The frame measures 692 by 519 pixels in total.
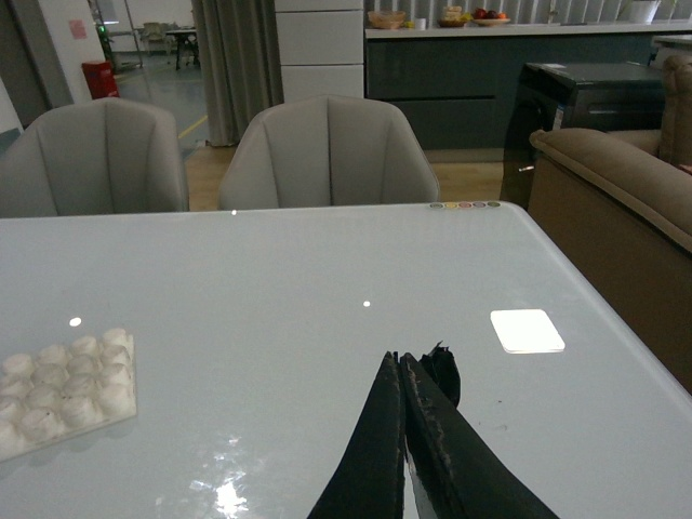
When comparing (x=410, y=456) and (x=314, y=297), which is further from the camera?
(x=314, y=297)

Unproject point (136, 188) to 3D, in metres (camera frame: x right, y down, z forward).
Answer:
(-0.498, -0.181, 1.018)

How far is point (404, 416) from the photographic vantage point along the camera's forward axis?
0.261ft

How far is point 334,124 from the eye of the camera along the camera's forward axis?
96.9 centimetres

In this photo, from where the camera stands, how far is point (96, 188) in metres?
1.039

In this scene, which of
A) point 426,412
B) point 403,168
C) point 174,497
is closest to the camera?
point 426,412

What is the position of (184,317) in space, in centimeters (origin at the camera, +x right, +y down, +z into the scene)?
(-21.3, 6.9, 56.4)

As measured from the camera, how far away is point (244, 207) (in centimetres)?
92.1

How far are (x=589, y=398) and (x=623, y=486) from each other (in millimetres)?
93

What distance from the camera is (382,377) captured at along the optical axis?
0.088m

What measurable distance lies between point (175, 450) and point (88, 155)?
87.9 cm

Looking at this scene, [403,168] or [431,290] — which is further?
[403,168]

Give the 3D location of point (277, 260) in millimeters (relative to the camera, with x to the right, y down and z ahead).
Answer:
(-110, -7, 688)

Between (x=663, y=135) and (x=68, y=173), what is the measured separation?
1.779 m

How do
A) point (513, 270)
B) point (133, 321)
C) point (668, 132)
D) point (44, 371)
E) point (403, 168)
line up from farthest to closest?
point (668, 132) → point (403, 168) → point (513, 270) → point (133, 321) → point (44, 371)

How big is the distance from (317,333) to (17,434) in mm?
308

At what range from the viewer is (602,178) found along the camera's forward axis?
119.2 centimetres

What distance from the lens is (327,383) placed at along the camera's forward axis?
1.510 ft

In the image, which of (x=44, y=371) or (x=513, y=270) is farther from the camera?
(x=513, y=270)

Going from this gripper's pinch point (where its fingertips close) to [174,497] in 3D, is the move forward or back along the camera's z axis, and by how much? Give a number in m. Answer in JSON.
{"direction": "forward", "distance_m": 0.254}

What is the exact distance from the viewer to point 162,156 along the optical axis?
3.166 feet

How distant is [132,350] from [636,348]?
0.584m

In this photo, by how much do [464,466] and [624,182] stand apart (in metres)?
1.297

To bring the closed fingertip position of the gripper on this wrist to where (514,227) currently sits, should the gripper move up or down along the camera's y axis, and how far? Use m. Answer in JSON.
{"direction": "up", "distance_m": 0.088}

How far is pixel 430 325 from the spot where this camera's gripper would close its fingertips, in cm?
45.3

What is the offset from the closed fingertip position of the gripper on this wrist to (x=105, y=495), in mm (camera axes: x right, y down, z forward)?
(-209, 171, 256)

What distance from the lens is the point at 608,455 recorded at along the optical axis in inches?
15.01
